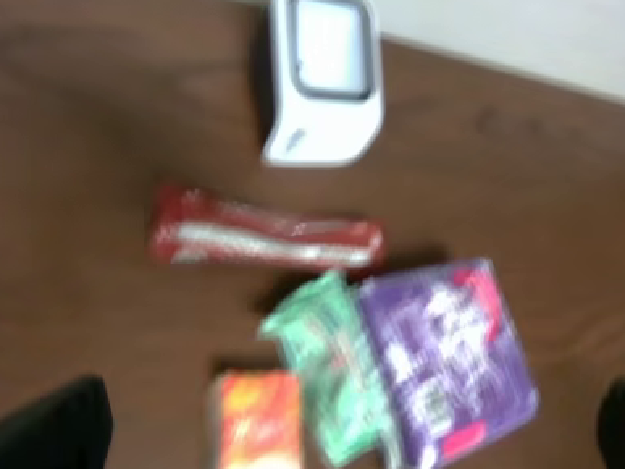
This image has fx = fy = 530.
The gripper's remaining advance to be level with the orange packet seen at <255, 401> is 163 mm.
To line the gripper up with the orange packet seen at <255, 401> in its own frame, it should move 59 mm left and 164 mm down.
